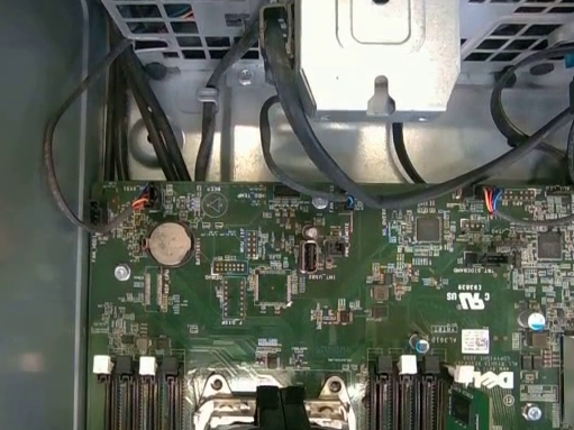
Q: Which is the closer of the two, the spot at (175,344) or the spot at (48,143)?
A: The spot at (48,143) sits closer.
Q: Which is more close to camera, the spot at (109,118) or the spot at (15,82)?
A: Looks like the spot at (15,82).
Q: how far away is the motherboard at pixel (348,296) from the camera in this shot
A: Estimated at 213 millimetres.
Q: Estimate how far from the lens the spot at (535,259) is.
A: Depth: 219 millimetres.
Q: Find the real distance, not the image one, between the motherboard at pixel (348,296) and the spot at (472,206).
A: I get 74 millimetres.
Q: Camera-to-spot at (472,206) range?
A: 219 millimetres, roughly.
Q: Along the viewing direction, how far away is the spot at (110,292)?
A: It's roughly 206 millimetres from the lens.
